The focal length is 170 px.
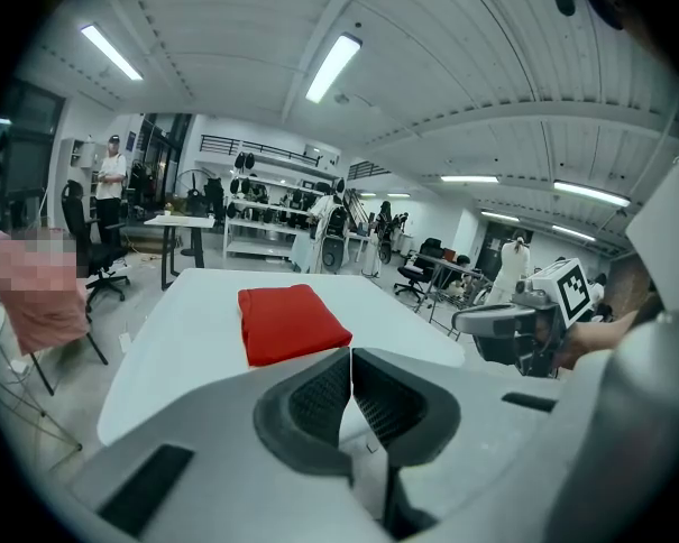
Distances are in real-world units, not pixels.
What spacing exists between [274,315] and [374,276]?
3412 millimetres

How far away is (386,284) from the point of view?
3.328 meters

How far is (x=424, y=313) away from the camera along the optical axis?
2.393m

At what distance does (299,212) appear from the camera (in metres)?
2.896

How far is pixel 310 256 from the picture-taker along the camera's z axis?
7.584ft

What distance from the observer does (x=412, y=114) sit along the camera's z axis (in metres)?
1.840

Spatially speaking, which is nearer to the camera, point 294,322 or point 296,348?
point 296,348

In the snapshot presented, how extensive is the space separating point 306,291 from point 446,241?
5449 mm

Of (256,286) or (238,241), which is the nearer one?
(256,286)

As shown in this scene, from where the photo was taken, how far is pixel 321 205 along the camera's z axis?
2154mm

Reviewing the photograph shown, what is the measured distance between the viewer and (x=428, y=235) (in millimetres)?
5068

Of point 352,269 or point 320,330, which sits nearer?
point 320,330

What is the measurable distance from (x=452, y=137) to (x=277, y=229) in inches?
133.31

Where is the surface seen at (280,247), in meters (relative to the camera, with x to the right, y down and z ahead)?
(-1.254, -0.503, 3.458)

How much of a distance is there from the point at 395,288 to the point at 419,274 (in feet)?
1.924

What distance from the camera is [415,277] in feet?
8.892

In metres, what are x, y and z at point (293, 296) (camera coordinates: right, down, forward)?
(-0.121, 0.067, 0.439)

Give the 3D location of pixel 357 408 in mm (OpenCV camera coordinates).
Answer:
(27, 225, 233)

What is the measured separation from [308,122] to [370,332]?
13.237 feet

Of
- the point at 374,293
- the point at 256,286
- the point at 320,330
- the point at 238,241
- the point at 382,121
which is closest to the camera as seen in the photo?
the point at 320,330

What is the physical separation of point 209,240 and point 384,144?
4.265 metres

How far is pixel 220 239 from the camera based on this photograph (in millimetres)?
3445

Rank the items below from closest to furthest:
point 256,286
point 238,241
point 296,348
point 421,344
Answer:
point 296,348 < point 421,344 < point 256,286 < point 238,241
